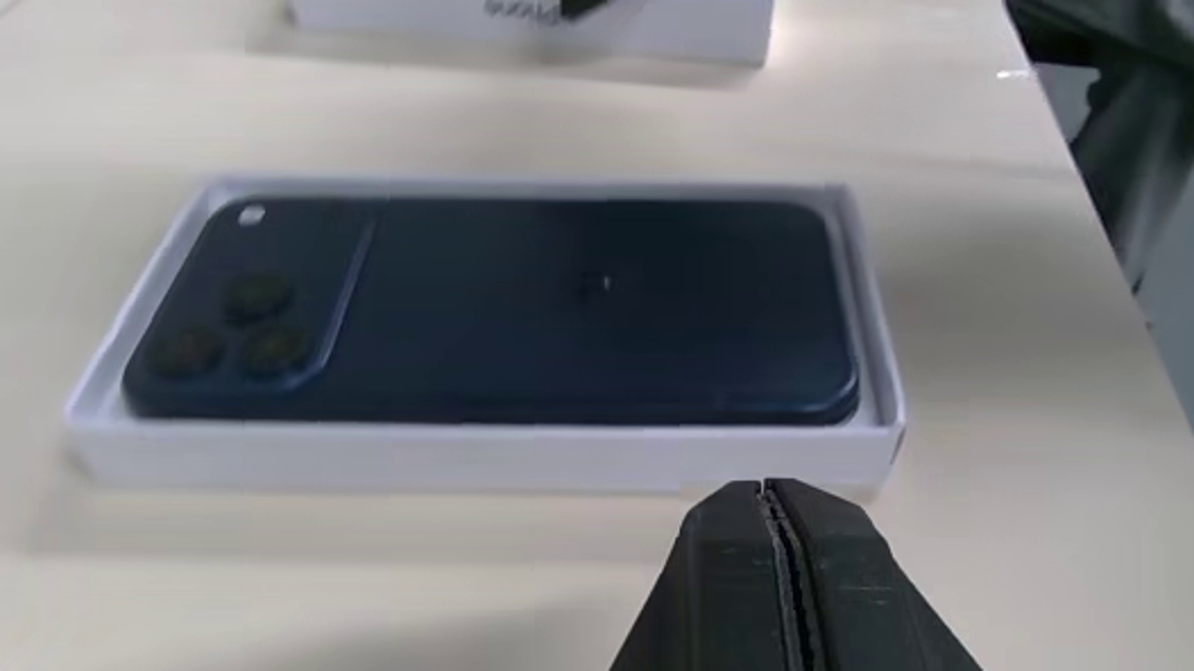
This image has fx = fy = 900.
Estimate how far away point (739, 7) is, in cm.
30.4
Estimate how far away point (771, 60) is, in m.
0.321
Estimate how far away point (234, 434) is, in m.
0.172
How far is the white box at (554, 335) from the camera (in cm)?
19.2
